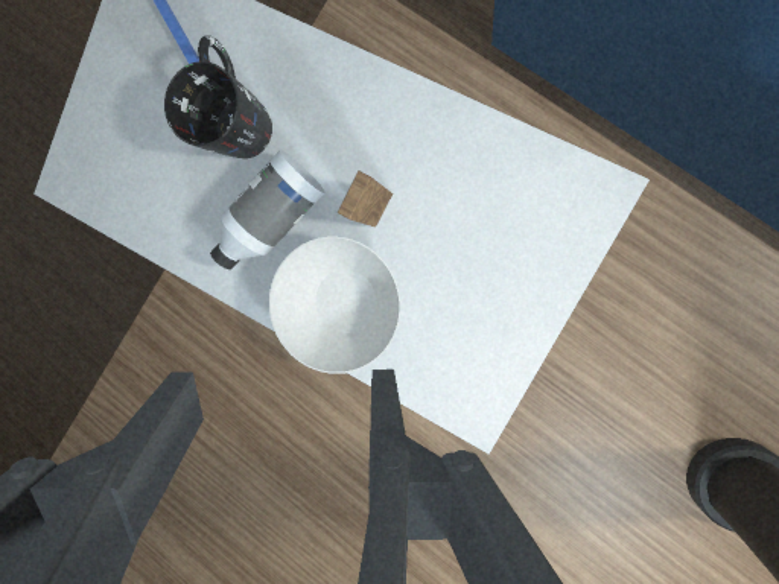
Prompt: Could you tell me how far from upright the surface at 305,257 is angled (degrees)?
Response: 34

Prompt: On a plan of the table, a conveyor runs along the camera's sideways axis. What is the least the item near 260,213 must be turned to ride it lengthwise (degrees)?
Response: 44

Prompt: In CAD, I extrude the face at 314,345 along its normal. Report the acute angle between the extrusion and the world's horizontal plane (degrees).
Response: 38

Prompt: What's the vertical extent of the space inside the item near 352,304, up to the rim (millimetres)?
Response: 46

